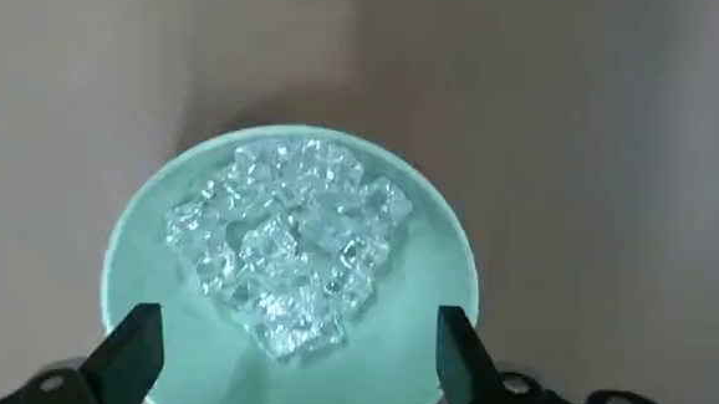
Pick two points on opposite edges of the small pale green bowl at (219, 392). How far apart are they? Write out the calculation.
True size ≈ 13.2 cm
Edge pixels: (101, 287), (477, 287)
Apparent size = 477 - 101 = 376 px
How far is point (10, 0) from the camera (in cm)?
19.6
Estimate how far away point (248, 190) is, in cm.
19.7
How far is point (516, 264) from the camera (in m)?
0.224
